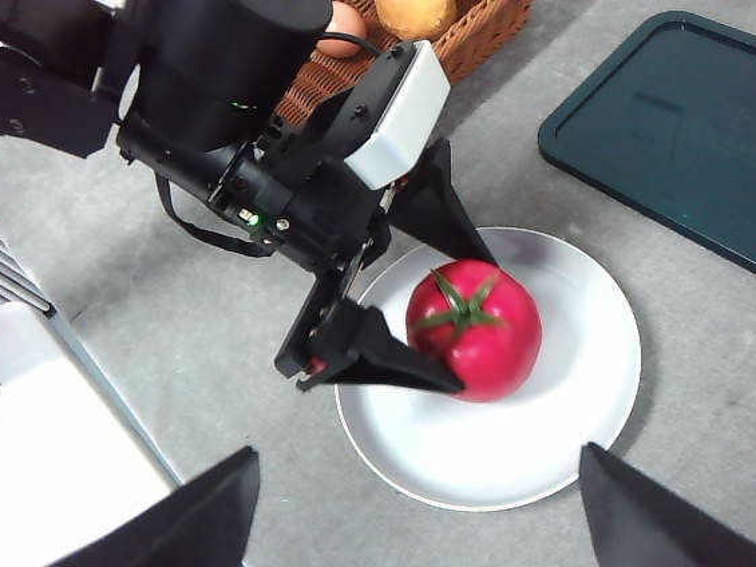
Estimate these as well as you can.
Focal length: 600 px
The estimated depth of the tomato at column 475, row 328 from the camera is 30.7 cm.
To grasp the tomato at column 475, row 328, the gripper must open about 7.7 cm.
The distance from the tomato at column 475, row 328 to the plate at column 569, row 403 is 8.5 cm.
